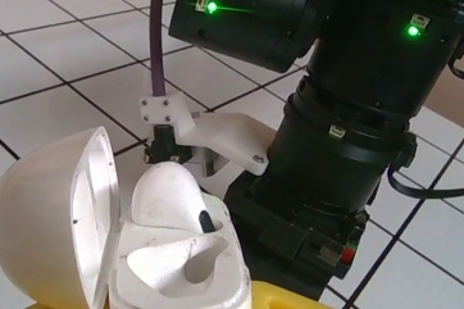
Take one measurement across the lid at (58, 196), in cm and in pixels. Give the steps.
True span: about 2.6 cm
Edges: (37, 300), (71, 136)
Span in the image = sqrt((71 - 37)^2 + (300 - 136)^2) = 167 px
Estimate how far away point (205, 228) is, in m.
0.085
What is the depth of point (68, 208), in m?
0.063
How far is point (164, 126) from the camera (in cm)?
28.2
